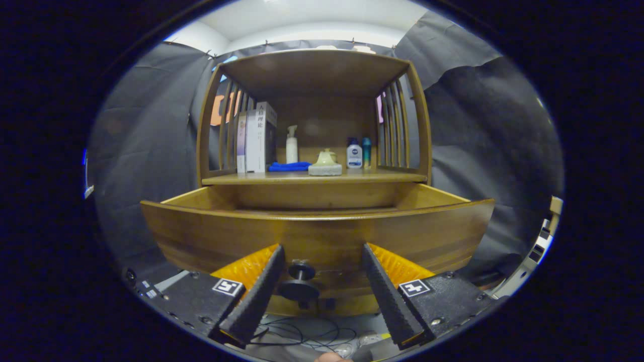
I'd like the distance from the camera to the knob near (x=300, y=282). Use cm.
10.2 cm
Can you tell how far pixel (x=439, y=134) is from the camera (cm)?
80.3 cm
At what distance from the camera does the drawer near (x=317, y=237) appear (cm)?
13.8 cm
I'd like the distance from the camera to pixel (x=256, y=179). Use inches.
12.3 in
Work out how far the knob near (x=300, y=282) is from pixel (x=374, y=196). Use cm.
38.0 cm
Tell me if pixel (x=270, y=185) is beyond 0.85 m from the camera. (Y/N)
N
